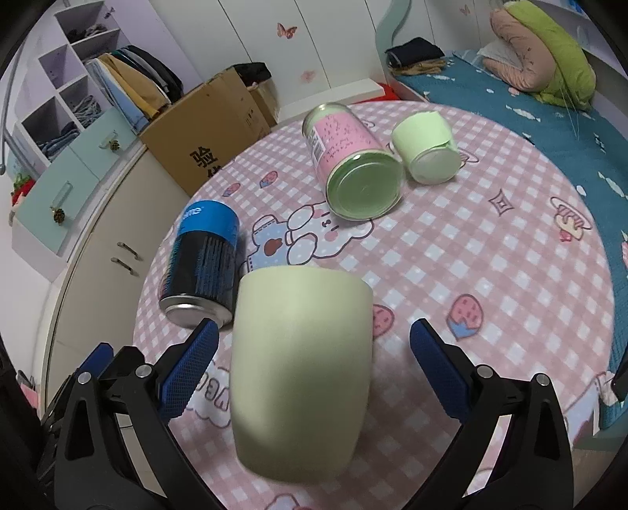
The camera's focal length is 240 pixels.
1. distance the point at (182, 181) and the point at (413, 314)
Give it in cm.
That's roughly 118.5 centimeters.
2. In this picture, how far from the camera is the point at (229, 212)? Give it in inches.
Roughly 9.1 inches from the viewpoint.
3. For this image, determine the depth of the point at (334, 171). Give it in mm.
It's roughly 168 millimeters from the lens.
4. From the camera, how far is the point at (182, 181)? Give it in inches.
The depth is 40.0 inches.
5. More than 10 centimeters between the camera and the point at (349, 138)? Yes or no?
yes
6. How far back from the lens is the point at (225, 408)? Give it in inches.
6.2 inches from the camera.
